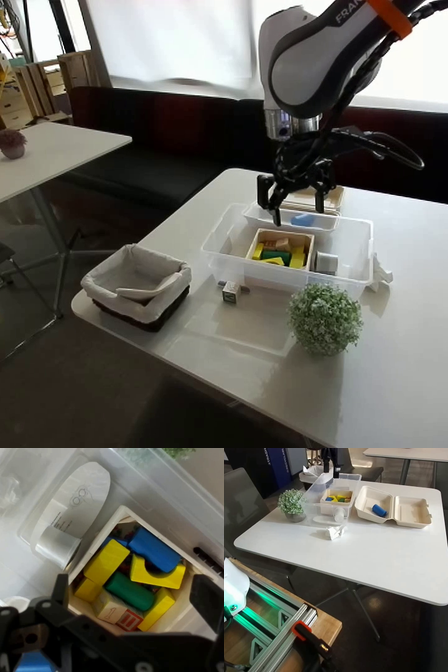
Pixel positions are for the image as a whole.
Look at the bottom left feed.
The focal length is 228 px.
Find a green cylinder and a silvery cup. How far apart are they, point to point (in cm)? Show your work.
Green cylinder: at (129, 591), depth ≈ 29.5 cm
Silvery cup: at (58, 544), depth ≈ 27.7 cm
Offset across the image ≈ 10.7 cm
Depth offset = 29.5 - 27.7 = 1.8 cm
Total distance = √(offset across the image² + depth offset²) = √(10.7² + 1.8²) = 10.9 cm
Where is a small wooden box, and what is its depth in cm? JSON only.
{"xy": [100, 538], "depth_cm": 25.2}
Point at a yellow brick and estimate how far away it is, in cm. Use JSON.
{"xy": [106, 561], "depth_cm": 28.8}
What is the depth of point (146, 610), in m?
0.31
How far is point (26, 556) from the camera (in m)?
0.33
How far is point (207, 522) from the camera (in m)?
0.31
